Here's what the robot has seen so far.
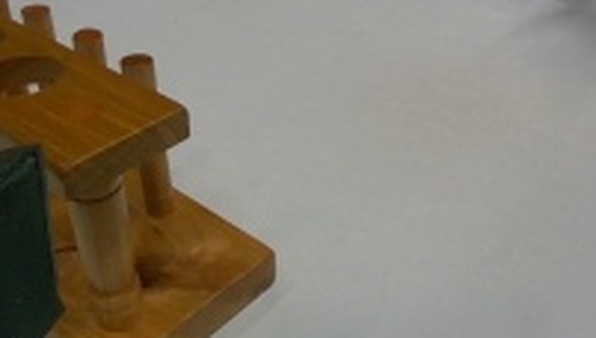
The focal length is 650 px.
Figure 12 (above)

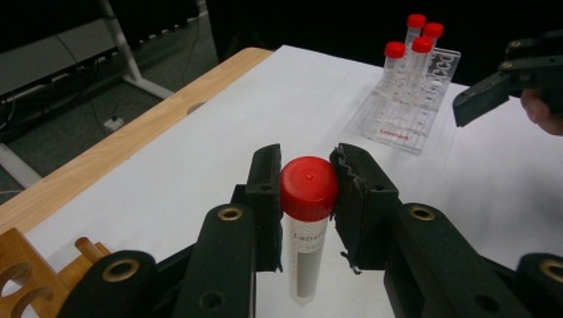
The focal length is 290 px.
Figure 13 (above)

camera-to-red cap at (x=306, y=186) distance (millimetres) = 87
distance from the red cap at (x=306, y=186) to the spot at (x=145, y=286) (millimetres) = 50
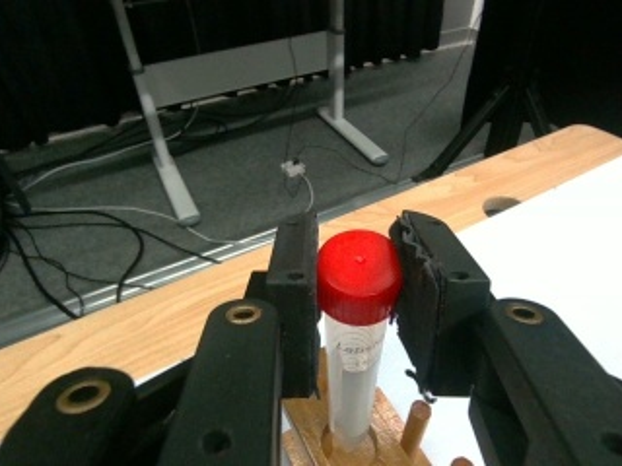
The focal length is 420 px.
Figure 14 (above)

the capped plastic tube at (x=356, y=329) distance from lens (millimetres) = 91
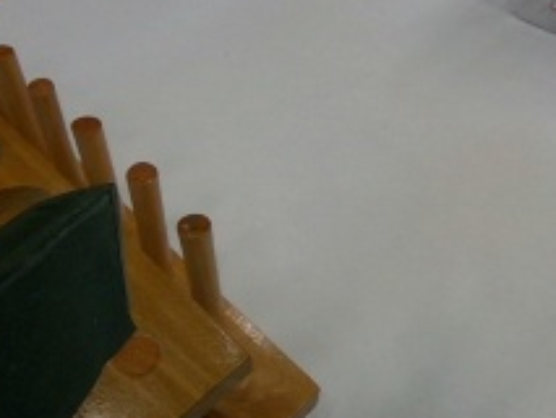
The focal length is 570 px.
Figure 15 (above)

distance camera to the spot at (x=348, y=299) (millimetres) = 242
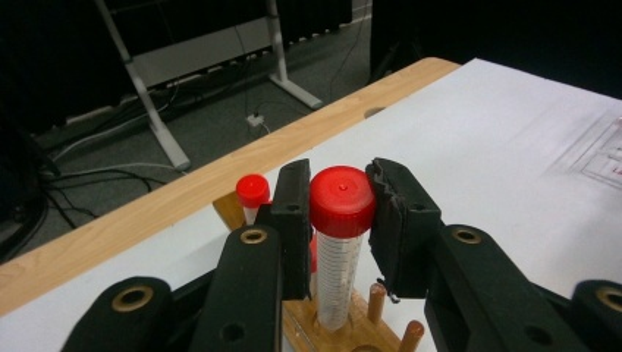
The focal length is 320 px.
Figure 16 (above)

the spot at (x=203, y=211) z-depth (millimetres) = 368
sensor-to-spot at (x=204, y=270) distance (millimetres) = 311
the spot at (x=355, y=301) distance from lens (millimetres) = 226
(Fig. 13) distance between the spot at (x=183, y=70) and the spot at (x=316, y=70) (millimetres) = 1527
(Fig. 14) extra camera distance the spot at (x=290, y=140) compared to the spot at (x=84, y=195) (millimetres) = 243
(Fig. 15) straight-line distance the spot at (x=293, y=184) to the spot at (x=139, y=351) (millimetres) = 161
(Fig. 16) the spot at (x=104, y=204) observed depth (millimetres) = 1302
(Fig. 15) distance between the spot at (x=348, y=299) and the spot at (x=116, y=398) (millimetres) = 131
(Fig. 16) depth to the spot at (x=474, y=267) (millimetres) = 61
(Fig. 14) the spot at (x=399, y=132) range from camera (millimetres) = 1790
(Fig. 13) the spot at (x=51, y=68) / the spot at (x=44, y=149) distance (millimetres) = 397
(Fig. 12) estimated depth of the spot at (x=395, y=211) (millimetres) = 255
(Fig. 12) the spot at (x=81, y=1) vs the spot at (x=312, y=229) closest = spot at (x=312, y=229)
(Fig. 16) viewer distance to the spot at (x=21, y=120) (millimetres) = 1616
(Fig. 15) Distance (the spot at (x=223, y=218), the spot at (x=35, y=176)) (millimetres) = 110
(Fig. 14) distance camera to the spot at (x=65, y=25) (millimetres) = 1613
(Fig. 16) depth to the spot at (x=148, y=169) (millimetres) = 1445
